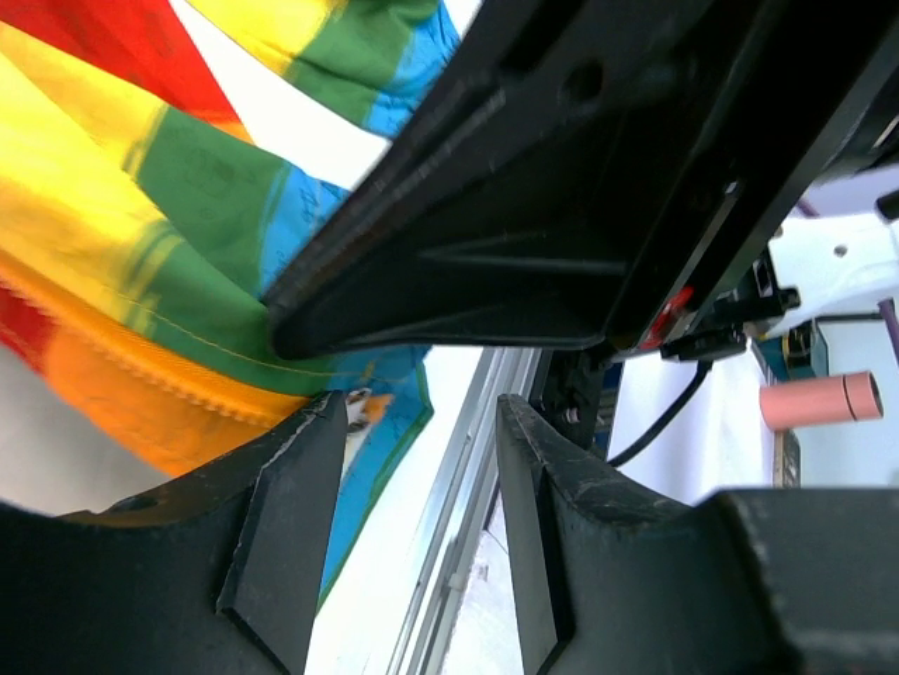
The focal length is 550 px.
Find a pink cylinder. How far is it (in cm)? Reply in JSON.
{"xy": [822, 402], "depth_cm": 73.5}
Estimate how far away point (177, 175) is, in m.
0.224
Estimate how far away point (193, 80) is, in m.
0.245
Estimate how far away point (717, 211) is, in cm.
10.9
